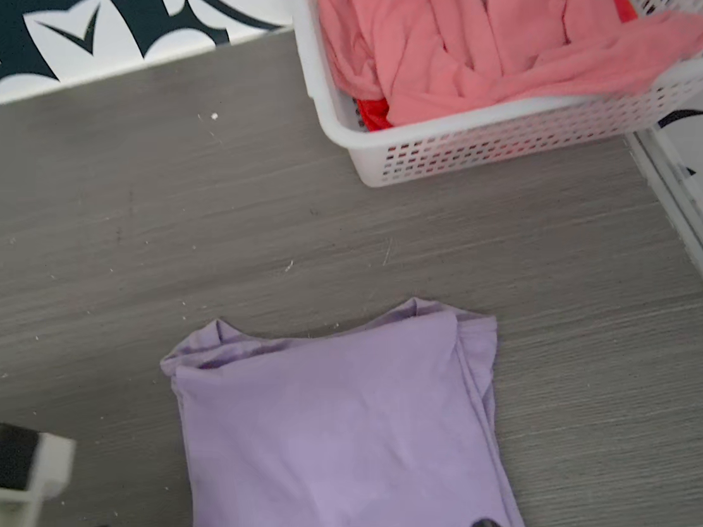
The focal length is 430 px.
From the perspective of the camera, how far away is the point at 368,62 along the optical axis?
0.433 meters

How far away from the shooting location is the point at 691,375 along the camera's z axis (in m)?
0.347

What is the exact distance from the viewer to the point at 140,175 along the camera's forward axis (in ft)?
1.500

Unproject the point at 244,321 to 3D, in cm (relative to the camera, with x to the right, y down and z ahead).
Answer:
(-10.1, 5.1, 37.6)

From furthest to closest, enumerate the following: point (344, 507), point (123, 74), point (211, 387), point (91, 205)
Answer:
1. point (123, 74)
2. point (91, 205)
3. point (211, 387)
4. point (344, 507)

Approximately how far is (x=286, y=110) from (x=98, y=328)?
0.294 metres

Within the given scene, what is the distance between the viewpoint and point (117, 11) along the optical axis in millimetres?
499

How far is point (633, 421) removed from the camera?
0.333 meters

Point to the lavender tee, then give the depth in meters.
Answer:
[336,440], 0.329 meters

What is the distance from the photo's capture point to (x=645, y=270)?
0.385 meters

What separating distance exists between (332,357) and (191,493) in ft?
0.498

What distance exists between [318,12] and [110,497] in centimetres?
45.6

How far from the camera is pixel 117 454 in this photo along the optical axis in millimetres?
328

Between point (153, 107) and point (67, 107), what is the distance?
0.122 metres

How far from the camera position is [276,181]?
443mm

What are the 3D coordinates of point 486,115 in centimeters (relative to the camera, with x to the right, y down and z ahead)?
(9.4, -9.9, 33.2)

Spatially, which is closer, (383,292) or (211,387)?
(211,387)
